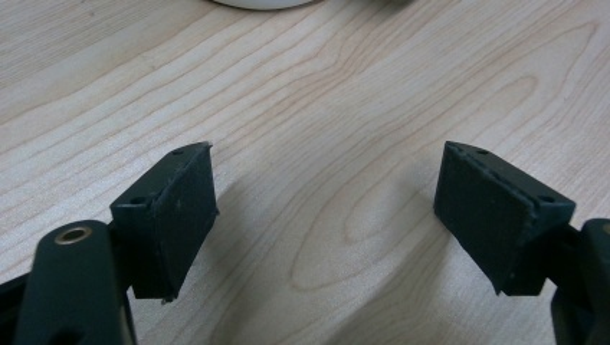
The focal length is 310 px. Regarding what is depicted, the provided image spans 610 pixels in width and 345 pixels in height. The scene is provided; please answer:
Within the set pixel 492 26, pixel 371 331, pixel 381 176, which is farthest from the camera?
pixel 492 26

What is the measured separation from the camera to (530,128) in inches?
4.71

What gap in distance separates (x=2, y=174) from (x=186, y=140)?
0.064 m

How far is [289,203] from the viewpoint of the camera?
0.106 metres

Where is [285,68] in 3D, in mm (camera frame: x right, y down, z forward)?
(-8, -44, 130)

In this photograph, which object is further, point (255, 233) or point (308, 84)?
point (308, 84)

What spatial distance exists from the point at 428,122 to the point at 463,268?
54 mm

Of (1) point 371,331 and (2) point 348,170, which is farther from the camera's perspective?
(2) point 348,170

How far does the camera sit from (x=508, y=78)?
0.427ft

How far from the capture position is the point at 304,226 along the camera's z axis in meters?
0.103

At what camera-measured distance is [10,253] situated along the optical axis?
9.8 cm

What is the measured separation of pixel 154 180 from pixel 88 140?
2.50 inches

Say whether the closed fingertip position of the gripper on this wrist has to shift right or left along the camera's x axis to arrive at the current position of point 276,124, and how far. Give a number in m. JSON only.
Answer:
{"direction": "left", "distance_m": 0.021}

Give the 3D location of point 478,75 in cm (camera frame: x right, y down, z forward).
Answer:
(7.3, -4.1, 13.0)

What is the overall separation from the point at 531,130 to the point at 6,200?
191 mm

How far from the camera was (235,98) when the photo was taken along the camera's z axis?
4.88 inches

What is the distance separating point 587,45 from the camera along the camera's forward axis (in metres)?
0.138

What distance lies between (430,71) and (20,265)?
162 millimetres

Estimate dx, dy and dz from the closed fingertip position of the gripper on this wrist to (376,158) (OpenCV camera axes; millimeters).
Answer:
(16, -7, 2)

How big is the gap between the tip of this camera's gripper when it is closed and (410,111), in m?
0.042

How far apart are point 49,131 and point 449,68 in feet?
0.528

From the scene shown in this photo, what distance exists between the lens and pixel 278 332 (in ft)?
0.293

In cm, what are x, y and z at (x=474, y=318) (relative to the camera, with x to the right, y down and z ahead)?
(5.0, 4.3, 9.1)

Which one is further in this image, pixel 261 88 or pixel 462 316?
pixel 261 88

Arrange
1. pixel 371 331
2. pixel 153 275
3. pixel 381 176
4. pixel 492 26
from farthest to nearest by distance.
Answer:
pixel 492 26 → pixel 381 176 → pixel 371 331 → pixel 153 275

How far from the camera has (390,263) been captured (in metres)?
0.098

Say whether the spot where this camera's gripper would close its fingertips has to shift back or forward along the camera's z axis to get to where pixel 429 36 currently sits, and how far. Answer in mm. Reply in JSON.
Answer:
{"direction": "forward", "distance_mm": 27}
